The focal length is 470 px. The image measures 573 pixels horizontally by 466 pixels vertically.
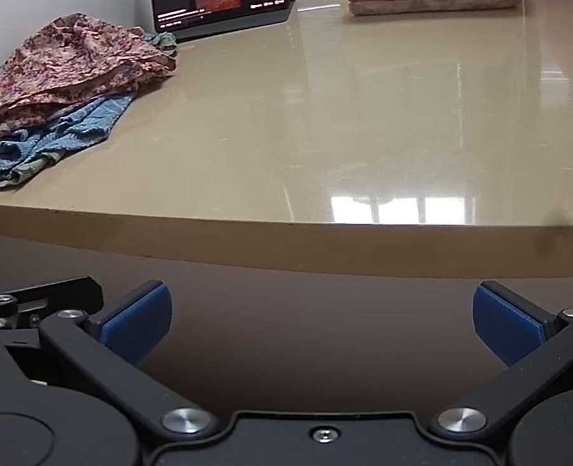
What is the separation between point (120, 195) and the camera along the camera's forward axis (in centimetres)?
37.1

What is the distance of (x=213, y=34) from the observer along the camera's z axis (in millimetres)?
774

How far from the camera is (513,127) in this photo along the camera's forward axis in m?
0.326

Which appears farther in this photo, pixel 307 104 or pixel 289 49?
pixel 289 49

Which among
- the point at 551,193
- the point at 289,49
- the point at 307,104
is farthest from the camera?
the point at 289,49

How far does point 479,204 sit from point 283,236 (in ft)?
0.404

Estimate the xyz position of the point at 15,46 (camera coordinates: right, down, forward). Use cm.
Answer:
(-44.7, -28.1, 62.5)

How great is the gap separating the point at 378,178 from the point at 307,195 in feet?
0.161

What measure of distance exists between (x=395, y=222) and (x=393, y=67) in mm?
270

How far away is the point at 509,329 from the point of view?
0.106 meters

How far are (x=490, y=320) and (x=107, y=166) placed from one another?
386mm

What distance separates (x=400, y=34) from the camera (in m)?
0.568

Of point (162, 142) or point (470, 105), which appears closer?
point (470, 105)

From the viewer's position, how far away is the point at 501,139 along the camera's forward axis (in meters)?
0.315

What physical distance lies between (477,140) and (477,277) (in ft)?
0.379

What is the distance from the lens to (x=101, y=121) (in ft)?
1.637

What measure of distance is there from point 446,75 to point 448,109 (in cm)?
7.8

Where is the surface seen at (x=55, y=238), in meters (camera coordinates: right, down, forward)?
(-0.208, 0.010, 0.389)

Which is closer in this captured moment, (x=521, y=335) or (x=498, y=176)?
(x=521, y=335)

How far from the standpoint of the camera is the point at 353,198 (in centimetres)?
30.0

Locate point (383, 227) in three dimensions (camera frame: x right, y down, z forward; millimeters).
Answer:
(57, -3, 273)

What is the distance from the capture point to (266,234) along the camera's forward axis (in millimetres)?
303

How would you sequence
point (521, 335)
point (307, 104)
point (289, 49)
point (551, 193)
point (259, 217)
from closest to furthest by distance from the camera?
1. point (521, 335)
2. point (551, 193)
3. point (259, 217)
4. point (307, 104)
5. point (289, 49)
